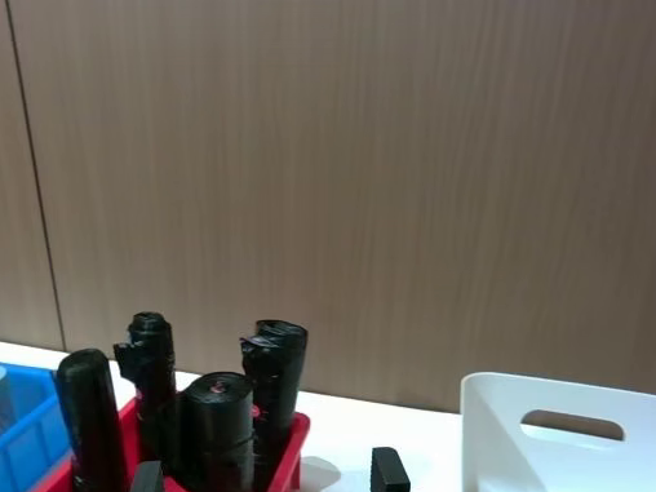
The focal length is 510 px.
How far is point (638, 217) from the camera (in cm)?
47.0
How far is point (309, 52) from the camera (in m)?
0.513
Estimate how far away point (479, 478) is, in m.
0.478
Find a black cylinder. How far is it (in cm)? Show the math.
Pixel: (84, 380)
Edge pixels: (70, 439), (120, 432)
Span in the image = √((120 - 70)² + (439 - 432)²) = 50 px
Physical span ≈ 3.6 cm
Depth = focal length · physical span / span in the image = 510 · 3.6 / 50 = 36.7 cm
